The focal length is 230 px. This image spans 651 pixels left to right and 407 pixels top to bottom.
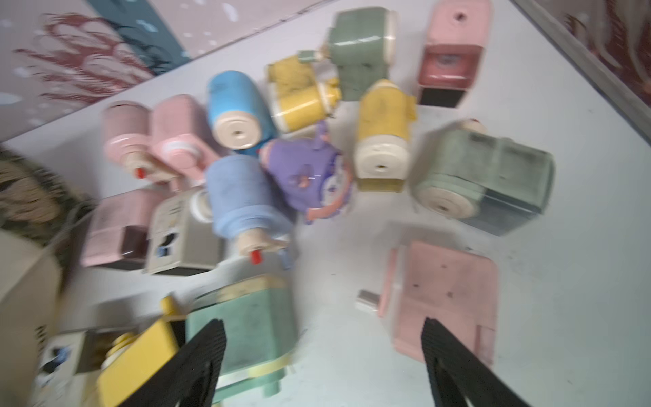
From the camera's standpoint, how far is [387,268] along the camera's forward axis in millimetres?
227

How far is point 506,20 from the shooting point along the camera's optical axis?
302mm

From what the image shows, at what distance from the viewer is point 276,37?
0.394 m

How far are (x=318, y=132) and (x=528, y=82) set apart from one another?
0.863 feet

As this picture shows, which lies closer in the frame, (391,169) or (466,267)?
(466,267)

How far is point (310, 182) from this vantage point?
19.4 centimetres

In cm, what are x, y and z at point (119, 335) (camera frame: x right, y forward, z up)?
(-21.7, 24.1, -13.2)

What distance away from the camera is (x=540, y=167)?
0.580 feet

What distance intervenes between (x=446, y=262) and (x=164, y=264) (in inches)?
9.87

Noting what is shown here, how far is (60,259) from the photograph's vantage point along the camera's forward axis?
0.946 feet

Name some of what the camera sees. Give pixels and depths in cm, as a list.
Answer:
- mint sharpener [247, 327]: 18.3 cm
- flat pink sharpener [448, 299]: 16.0 cm

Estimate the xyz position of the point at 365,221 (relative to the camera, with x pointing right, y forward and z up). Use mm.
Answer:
(46, 248, -20)

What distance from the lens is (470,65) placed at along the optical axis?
219 millimetres

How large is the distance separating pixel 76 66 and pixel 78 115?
8.6 cm

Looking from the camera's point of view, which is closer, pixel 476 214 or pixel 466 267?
pixel 466 267

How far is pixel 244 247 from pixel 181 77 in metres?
0.384

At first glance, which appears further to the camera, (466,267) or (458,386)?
(466,267)

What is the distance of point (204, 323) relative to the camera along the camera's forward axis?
19.1cm
